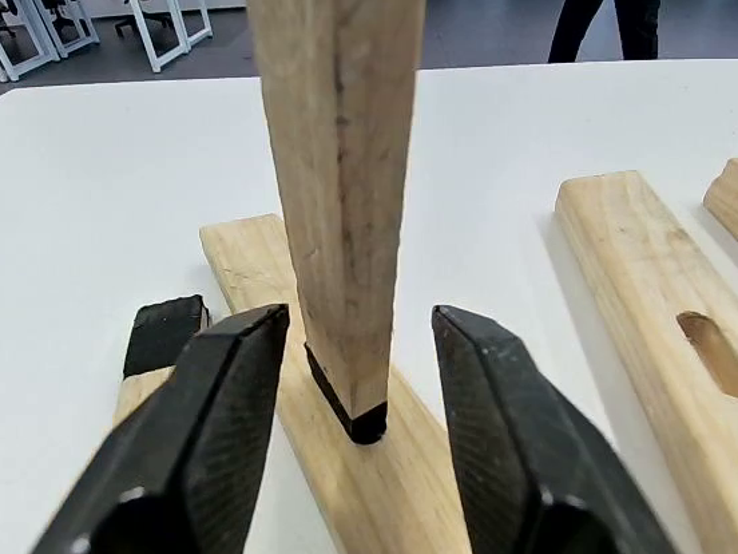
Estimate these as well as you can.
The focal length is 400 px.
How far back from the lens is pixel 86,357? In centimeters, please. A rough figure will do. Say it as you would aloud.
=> Sixteen centimetres.
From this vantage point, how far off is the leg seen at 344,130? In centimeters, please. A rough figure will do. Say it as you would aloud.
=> Five centimetres.
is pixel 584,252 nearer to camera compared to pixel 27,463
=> No.
